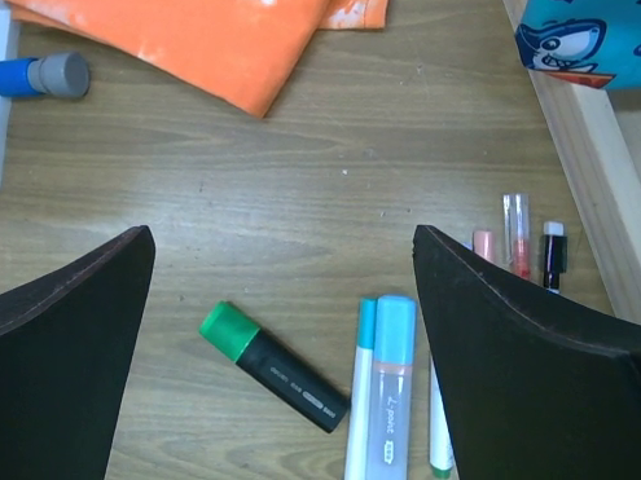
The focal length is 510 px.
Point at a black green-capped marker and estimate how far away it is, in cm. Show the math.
Pixel: (227, 327)
Opposite edges: (210, 314), (340, 419)
Apparent span = √((340 - 210)² + (419 - 314)²) = 167 px
Actual span ≈ 10.3 cm
Depth = focal length × actual span / apparent span = 510 × 10.3 / 167 = 31.5 cm
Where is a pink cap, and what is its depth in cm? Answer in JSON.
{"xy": [483, 237], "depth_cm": 32.2}
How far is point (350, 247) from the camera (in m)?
0.34
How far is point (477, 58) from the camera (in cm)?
34.6
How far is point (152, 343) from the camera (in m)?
0.34
